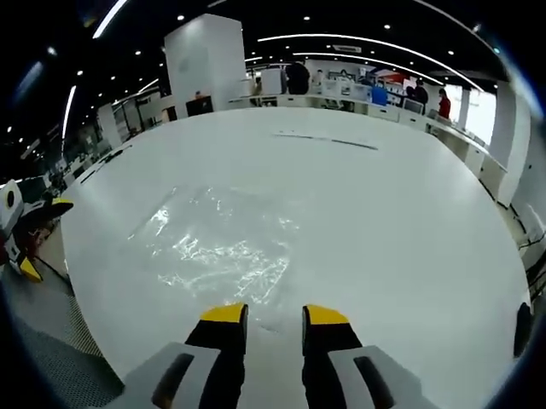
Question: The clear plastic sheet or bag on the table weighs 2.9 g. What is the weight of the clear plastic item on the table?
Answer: The clear plastic item weighs 2.9 g.

Question: Tell me how far into the scene the white table at <409, 222> sits, measured from the camera. A rough figure will do. Tell me briefly.
Answer: Depth: 196 millimeters.

Question: distance from camera to the spot at pixel <225, 80>? A rough figure will do. Tell me briefly.
Answer: Looks like 1937 millimeters.

Question: I'd like to know which is nearer the camera: the spot at pixel <285, 86> or the spot at pixel <155, 244>. Answer in a sentence.
Answer: It looks like the spot at pixel <155, 244> is nearer.

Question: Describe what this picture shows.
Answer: A wide-angle view from a gripper with yellow-tipped fingers shows clear plastic on a white table, with people and desks in a large room behind.

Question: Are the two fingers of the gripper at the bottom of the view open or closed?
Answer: The gripper's fingers are open, with a gap between them.

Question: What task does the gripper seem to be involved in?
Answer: It seems to be about to handle the clear plastic lying in front of it.

Question: Find the distance between the spot at pixel <322, 222> and the camera. A rough figure will do. Tell me briefly.
Answer: About 209 millimeters from the camera.

